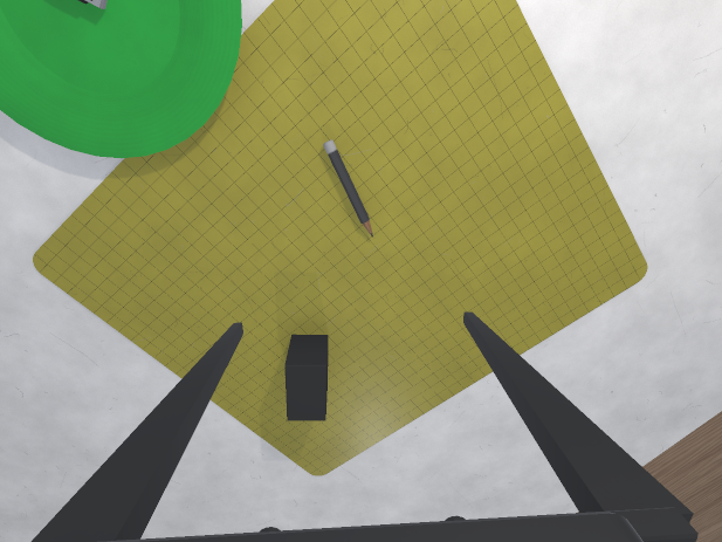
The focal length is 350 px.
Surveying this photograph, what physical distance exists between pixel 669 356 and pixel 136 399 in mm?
636

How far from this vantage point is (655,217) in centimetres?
35.4

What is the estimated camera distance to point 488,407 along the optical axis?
1.463 ft

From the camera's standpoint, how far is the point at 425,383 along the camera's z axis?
0.42 meters

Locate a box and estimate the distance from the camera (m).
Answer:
(307, 378), 0.344 m

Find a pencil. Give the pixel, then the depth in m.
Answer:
(348, 184), 0.314 m

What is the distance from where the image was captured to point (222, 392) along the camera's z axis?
1.352ft

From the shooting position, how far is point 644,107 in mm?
311

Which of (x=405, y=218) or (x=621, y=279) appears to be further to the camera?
(x=621, y=279)

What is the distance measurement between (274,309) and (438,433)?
0.27 m

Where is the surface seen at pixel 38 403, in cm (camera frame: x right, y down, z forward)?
(-37.4, 15.3, 40.7)

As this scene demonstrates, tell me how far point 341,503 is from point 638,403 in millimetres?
421

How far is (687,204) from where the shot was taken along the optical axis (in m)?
0.35

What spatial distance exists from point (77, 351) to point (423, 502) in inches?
19.19

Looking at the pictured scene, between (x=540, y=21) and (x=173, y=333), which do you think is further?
(x=173, y=333)

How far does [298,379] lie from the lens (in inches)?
13.53

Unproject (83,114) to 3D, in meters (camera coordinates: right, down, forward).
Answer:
(-0.220, -0.125, 0.280)

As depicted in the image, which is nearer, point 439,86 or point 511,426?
point 439,86

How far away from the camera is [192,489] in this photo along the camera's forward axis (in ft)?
1.57

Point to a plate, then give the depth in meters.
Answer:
(111, 64), 0.273 meters
